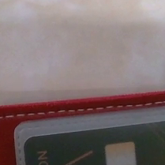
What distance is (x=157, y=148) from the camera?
0.090m

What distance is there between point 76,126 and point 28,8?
0.038 m

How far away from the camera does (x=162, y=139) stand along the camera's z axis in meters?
0.090

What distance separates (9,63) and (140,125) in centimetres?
4.2

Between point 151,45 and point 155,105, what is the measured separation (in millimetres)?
18

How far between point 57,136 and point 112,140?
0.61 inches

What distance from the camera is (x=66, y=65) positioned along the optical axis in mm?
95

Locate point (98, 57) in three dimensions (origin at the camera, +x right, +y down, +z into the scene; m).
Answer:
(0.005, -0.008, 0.095)

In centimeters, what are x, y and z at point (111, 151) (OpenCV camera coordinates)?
(0.8, 1.9, 8.8)

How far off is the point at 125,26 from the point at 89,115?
0.029 metres

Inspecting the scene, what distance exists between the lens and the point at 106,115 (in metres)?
0.092

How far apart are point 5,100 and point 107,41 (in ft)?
0.118

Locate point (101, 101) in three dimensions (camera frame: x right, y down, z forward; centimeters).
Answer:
(0.6, 0.6, 9.6)

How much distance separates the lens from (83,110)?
0.311ft

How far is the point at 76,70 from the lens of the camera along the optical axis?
0.095m

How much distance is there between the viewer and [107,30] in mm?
95

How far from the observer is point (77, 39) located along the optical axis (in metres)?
0.094

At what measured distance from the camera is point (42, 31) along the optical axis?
9.3cm
